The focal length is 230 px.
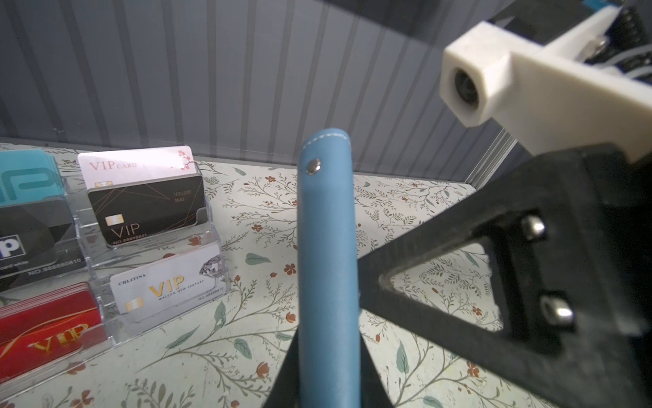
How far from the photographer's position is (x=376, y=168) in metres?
0.618

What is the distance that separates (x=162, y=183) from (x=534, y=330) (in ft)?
0.880

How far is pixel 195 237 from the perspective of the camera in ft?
0.794

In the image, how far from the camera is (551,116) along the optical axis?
9.1cm

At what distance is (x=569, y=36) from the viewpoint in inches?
3.35

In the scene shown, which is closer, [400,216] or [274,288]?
[274,288]

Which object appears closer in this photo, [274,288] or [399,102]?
[274,288]

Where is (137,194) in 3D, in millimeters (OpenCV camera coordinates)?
(-170, -8, 206)

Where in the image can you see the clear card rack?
[207,220]

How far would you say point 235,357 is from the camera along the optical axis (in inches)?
8.44

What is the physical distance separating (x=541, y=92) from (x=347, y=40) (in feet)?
1.323

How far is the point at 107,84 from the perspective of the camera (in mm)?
359

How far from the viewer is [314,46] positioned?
1.329 feet

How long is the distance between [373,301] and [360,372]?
29mm

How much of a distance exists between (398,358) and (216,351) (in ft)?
0.625

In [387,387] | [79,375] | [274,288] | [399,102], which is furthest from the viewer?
[399,102]

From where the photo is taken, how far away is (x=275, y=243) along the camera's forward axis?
0.328m

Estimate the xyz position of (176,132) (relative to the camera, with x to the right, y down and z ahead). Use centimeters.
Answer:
(-28.1, -12.6, 43.0)
